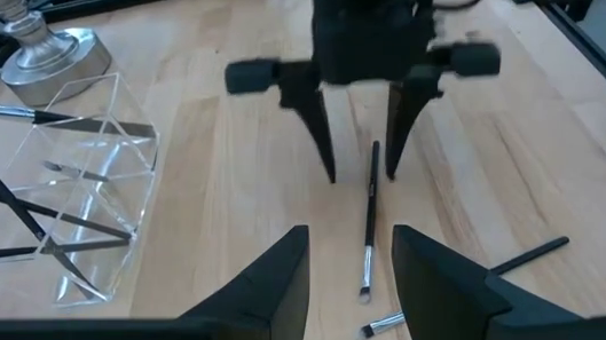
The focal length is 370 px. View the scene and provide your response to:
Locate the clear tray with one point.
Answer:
(80,181)

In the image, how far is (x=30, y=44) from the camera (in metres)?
0.46

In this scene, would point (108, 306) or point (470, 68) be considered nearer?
point (470, 68)

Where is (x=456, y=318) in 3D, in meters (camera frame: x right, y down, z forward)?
(0.028, 0.027, 0.066)

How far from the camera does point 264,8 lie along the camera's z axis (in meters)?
0.54

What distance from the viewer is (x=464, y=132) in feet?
1.06

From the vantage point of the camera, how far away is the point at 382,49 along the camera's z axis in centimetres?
19.2

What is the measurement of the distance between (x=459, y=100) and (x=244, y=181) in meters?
0.22

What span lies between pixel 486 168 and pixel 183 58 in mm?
387

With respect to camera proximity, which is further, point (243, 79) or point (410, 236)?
point (243, 79)

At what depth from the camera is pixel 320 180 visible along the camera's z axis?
319 mm

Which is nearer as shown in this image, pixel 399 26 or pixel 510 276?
pixel 399 26

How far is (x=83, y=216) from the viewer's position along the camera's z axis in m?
0.34

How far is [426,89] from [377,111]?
117 millimetres

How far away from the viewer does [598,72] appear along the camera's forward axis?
1.113 feet

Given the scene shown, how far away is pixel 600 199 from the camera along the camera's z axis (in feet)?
0.85

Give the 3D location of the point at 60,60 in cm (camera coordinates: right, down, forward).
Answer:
(-30.6, -13.9, 47.2)

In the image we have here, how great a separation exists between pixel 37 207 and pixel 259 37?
323 millimetres
